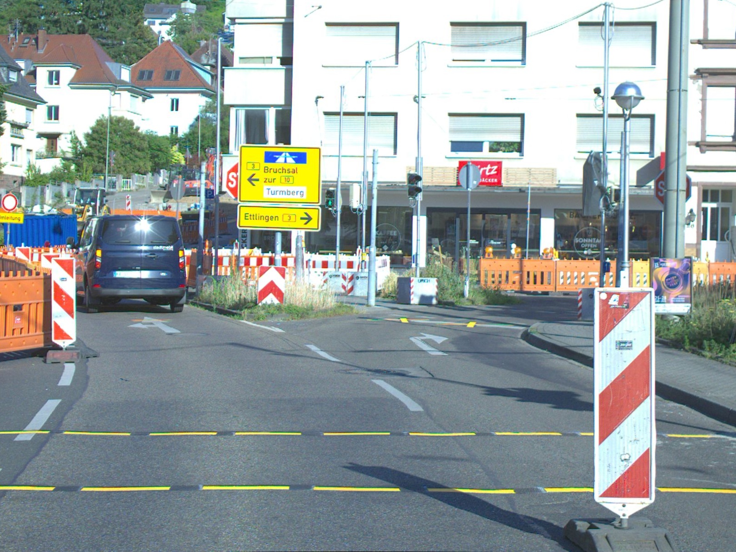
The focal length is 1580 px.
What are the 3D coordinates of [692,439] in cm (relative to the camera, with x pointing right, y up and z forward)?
(254, -127, 1240)

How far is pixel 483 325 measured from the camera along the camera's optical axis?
2871 cm

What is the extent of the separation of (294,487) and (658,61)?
43656 millimetres

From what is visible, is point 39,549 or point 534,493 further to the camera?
point 534,493

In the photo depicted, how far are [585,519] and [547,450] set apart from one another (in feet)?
8.39

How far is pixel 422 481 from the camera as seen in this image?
9976 millimetres

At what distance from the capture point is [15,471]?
10150 mm

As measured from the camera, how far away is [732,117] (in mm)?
51175

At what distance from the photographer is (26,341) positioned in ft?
63.1

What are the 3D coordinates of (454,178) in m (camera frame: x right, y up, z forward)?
(2.78, 3.13, 50.93)

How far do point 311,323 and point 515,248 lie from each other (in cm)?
2652

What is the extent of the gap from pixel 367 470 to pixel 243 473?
0.83 metres

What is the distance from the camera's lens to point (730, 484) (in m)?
10.0

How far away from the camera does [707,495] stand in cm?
955

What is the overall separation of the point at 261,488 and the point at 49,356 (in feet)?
36.1

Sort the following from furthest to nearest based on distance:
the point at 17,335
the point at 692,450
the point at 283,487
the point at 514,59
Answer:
the point at 514,59 → the point at 17,335 → the point at 692,450 → the point at 283,487

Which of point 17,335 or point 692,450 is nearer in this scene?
point 692,450

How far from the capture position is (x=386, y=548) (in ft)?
25.7

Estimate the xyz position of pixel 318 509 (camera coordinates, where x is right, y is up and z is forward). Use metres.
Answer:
(-0.28, -1.30, 8.82)

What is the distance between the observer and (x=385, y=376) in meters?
17.7

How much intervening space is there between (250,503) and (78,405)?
18.9 feet

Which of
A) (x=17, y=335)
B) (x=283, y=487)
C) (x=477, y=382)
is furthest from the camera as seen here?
(x=17, y=335)

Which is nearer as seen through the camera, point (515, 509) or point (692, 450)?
point (515, 509)
